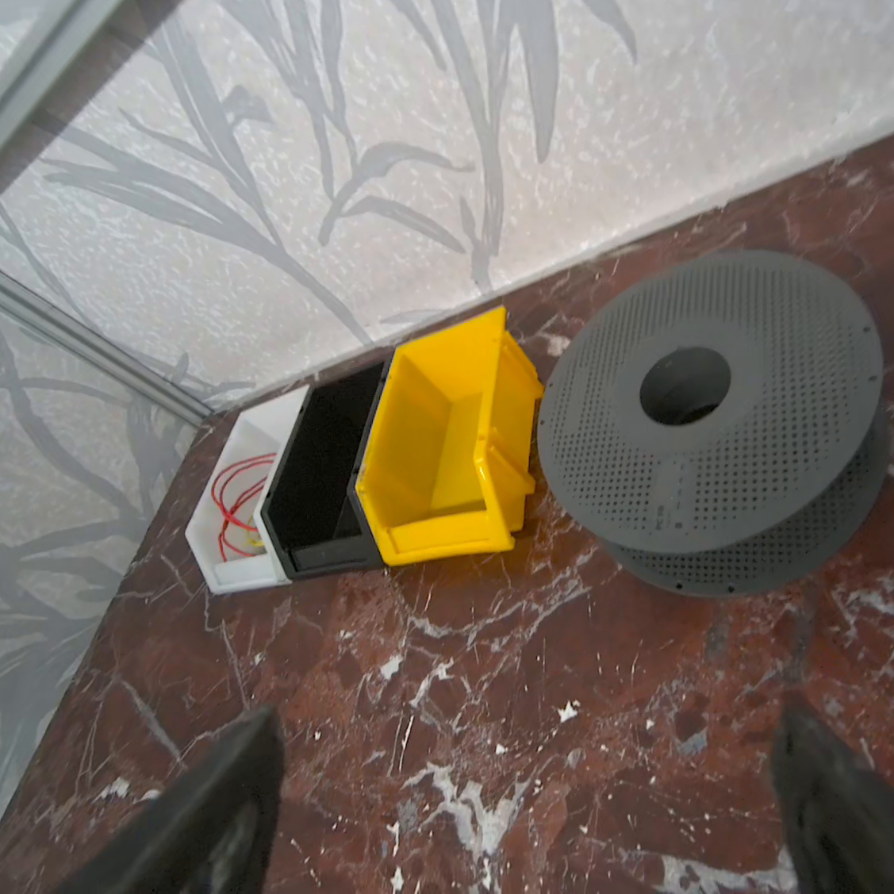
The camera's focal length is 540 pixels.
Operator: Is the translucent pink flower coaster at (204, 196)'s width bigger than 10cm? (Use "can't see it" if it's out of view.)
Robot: can't see it
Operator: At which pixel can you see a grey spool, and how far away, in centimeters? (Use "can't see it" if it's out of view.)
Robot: (767, 470), 26.9cm
